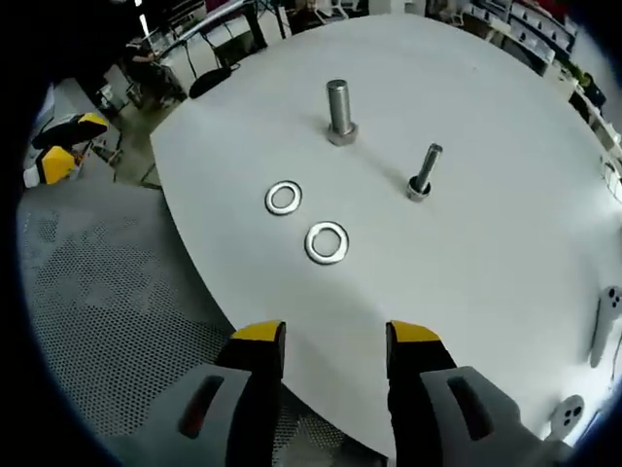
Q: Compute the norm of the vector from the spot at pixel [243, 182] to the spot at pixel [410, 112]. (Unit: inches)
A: About 8.4 in.
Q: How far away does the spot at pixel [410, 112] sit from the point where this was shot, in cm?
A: About 20.7 cm.
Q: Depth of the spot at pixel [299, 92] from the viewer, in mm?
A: About 246 mm.
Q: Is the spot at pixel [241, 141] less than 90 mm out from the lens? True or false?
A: False.
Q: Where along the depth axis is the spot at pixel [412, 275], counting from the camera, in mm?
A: About 148 mm.
